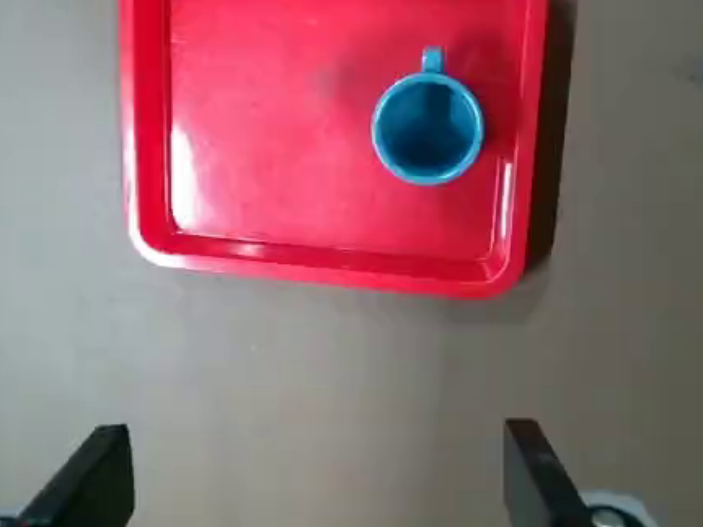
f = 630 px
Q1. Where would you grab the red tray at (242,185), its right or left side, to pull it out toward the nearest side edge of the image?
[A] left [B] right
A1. A

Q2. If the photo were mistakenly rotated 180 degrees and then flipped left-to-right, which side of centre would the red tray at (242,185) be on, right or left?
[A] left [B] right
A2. A

